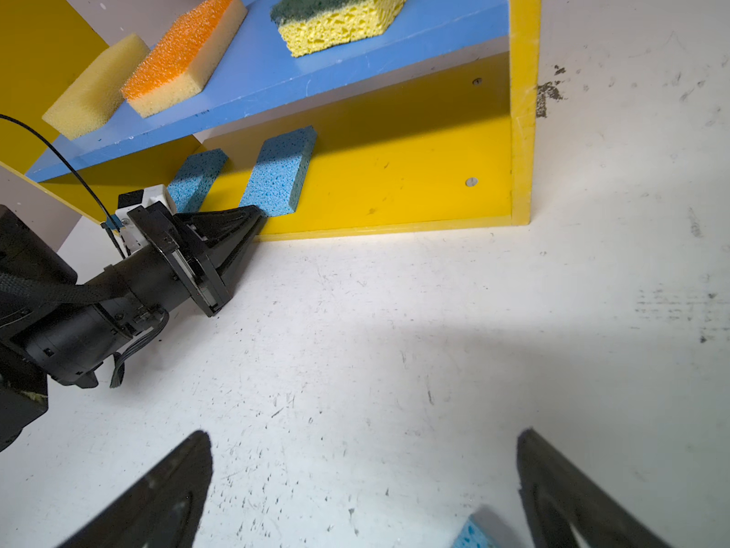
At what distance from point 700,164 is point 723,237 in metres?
0.055

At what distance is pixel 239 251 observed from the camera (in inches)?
12.45

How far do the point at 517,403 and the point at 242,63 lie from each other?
0.282 metres

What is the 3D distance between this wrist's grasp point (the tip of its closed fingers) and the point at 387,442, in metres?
0.120

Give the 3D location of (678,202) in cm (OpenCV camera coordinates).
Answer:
(20.4, -4.4, 20.0)

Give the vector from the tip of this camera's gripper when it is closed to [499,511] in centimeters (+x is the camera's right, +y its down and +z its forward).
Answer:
(7.2, 6.8, 7.0)

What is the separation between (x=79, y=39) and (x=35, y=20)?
3.9 cm

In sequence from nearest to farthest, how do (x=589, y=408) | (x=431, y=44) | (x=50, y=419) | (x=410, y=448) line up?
(x=431, y=44), (x=589, y=408), (x=410, y=448), (x=50, y=419)

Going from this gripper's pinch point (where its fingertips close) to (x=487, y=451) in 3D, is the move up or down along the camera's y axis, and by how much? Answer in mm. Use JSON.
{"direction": "down", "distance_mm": 46}

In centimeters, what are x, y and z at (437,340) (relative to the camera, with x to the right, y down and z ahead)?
(5.2, 4.4, 22.1)

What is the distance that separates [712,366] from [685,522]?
0.235 feet

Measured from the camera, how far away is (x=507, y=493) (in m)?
0.167

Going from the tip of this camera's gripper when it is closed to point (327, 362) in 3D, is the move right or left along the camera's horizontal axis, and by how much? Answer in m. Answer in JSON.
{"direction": "left", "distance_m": 0.030}

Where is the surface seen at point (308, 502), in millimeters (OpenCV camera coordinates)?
(-38, 140, 205)

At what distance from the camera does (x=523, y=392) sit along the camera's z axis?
18.6cm

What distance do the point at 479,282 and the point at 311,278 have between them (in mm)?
152

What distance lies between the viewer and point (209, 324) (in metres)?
0.321

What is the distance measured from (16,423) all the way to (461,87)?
45.5 centimetres

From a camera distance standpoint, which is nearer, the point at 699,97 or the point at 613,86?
the point at 699,97

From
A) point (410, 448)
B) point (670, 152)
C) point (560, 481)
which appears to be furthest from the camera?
point (670, 152)

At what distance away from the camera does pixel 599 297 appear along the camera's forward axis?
0.193m

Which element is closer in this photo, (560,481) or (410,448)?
(560,481)

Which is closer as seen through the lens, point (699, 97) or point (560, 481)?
point (560, 481)

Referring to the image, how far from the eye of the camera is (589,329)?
7.38 inches

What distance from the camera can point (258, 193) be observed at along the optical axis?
0.351 m

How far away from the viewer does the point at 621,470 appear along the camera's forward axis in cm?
15.5

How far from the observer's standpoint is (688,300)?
17.5 centimetres
